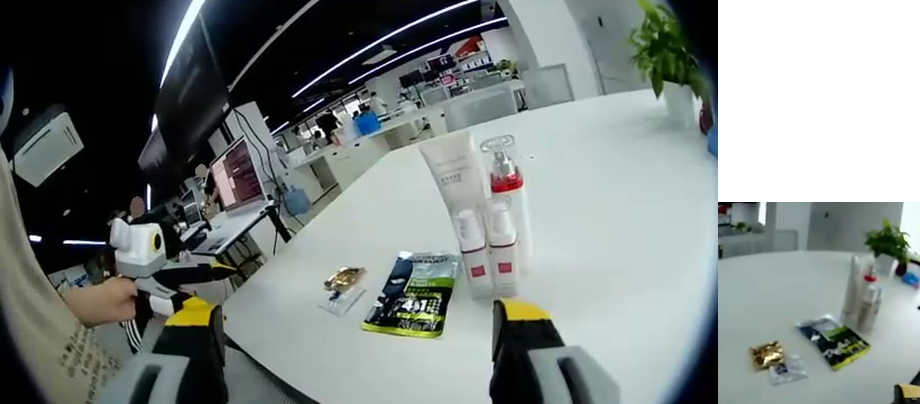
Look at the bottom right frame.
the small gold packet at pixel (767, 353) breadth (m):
0.06
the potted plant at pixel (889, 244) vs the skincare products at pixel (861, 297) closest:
skincare products
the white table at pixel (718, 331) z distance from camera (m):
0.35
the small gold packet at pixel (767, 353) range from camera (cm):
31
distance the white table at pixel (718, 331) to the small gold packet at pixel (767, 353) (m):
0.15
